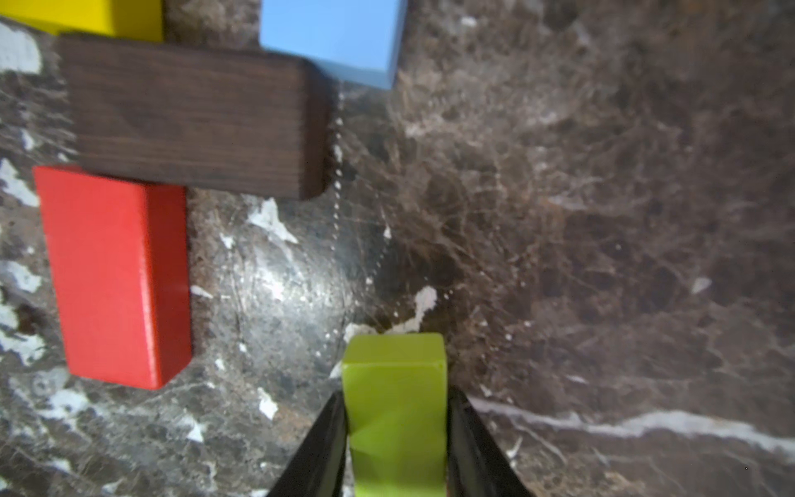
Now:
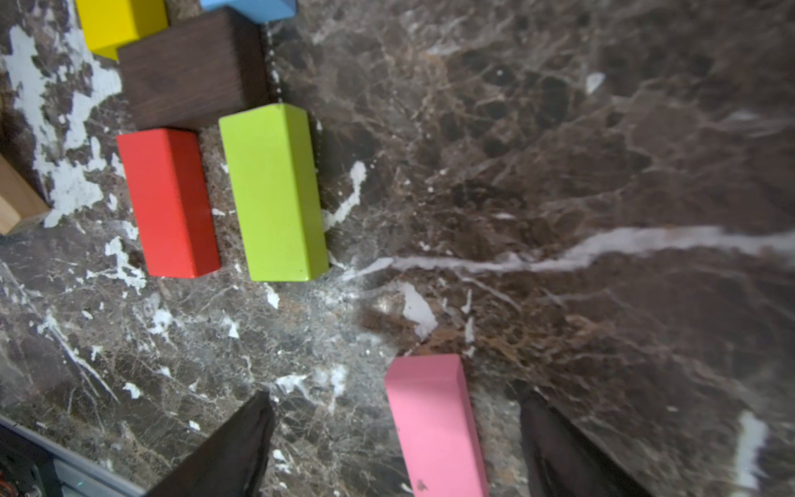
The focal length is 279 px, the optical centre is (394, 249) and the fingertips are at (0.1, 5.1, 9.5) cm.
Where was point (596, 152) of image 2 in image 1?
[680, 344]
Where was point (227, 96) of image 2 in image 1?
[277, 183]
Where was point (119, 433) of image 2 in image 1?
out of view
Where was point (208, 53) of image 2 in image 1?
[255, 114]
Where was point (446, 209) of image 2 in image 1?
[520, 360]
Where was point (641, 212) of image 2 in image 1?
[699, 402]
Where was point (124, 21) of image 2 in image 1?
[93, 5]
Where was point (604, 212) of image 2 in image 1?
[669, 395]
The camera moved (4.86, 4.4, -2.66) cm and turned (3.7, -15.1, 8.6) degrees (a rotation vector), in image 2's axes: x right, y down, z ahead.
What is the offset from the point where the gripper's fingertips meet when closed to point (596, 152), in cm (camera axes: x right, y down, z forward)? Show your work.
Same point in image 1: (680, 344)
Lens distortion: small
With the camera's turn undone = (680, 344) rotated by (-3.7, 15.1, -8.6) degrees = (928, 340)
Parallax in x = 928 − 596 = 332 px
Pixels from centre = 928 − 394 = 534 px
Depth = (focal length × move right − pixels from centre × move ahead) / parallax = (279 × 4.86 − 534 × (-2.66)) / 332 = (1355.94 − (-1420.44)) / 332 = 2776.38 / 332 = 8.4 cm
Right of the camera ≈ 6.1 cm
Down from the camera ≈ -2.7 cm
From the fingertips = (right, down, depth) − fingertips = (6.1, -2.7, 8.4) − (0.1, 5.1, 9.5) = (6.0, -7.8, -1.1) cm
Would the fingertips close on that exact spot? no
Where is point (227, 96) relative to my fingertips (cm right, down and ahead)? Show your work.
Same point in image 1: (277, 183)
Lens distortion: small
With the camera's turn undone = (277, 183) rotated by (-3.7, 15.1, -8.6) degrees = (351, 217)
Parallax in x = 351 − 227 = 124 px
Pixels from centre = 351 − 394 = -43 px
Depth = (focal length × move right − pixels from centre × move ahead) / parallax = (279 × 4.86 − (-43) × (-2.66)) / 124 = (1355.94 − 114.38) / 124 = 1241.56 / 124 = 10.0 cm
Right of the camera ≈ -6.0 cm
Down from the camera ≈ -5.1 cm
From the fingertips = (right, down, depth) − fingertips = (-6.0, -5.1, 10.0) − (0.1, 5.1, 9.5) = (-6.1, -10.2, 0.5) cm
Would the fingertips close on that exact spot? no
